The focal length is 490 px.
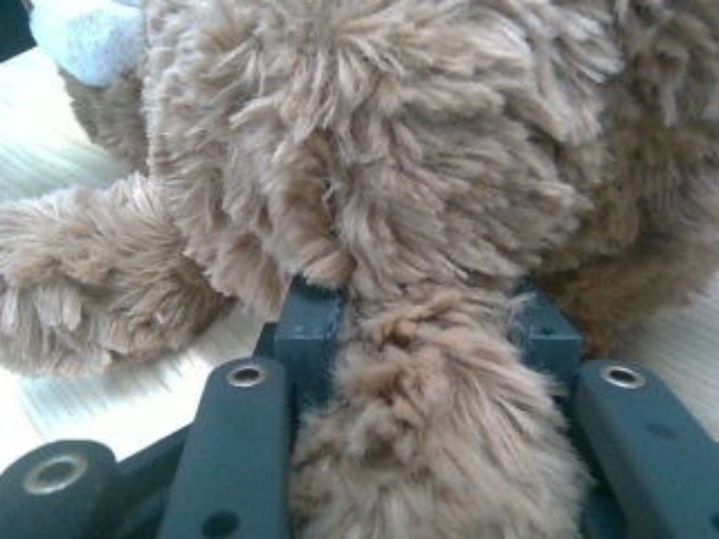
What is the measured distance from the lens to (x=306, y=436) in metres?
0.07

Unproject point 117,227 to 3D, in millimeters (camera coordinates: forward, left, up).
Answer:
(137, 67, 12)

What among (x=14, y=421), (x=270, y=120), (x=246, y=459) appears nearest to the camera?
(x=246, y=459)

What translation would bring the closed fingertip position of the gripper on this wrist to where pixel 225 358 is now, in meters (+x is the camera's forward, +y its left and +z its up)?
(0.041, 0.051, -0.021)

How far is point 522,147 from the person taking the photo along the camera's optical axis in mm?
71

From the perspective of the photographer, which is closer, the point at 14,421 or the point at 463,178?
the point at 463,178

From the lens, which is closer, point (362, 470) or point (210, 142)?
point (362, 470)

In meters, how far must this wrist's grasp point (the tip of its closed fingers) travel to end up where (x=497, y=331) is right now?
0.04

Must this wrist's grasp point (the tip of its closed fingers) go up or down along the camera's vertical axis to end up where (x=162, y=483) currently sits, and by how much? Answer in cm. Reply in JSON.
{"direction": "down", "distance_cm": 2.2}

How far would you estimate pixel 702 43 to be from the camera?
6.5 centimetres

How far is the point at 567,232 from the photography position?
0.260 feet

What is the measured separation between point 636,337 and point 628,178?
0.05 metres

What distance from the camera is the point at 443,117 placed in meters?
0.07

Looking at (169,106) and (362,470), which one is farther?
(169,106)

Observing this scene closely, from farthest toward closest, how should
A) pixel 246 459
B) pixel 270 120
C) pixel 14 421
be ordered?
pixel 14 421, pixel 270 120, pixel 246 459

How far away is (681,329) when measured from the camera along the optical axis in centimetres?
12.7

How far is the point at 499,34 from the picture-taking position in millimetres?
68

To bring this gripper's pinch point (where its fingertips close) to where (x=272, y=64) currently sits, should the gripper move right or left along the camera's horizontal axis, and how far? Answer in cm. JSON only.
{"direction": "left", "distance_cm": 2.3}

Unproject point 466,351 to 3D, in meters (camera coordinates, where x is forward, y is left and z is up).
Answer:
(0.070, -0.015, -0.012)

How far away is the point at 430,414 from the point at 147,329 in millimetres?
109

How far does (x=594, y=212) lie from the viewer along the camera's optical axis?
0.272 ft

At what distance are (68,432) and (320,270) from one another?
0.394ft

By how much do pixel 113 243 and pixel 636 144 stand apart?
0.414 feet

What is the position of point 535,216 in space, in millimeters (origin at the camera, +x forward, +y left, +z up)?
(76, -28, 8)

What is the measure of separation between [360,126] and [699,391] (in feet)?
0.34

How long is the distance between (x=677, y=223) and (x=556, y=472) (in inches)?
2.02

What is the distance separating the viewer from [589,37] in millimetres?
68
